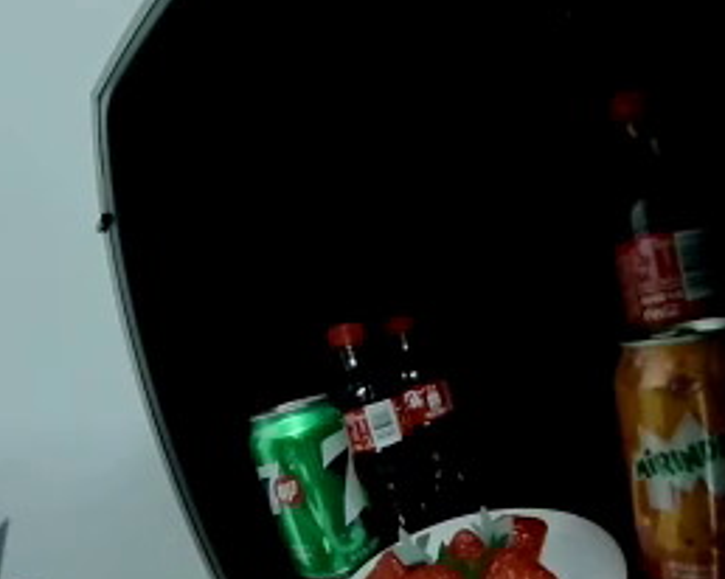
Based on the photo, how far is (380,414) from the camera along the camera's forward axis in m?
0.288

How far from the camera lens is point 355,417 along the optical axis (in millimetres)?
286

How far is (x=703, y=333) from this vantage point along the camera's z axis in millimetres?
115

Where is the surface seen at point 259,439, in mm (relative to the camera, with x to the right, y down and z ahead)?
(-65, 88, 253)

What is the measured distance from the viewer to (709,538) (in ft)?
0.327

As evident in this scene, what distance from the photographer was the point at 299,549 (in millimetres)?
237

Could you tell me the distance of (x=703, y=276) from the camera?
157mm

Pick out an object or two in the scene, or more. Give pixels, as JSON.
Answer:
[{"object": "fridge", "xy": [108, 172]}]

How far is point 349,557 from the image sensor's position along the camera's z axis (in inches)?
9.16

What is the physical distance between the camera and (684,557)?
0.106 metres
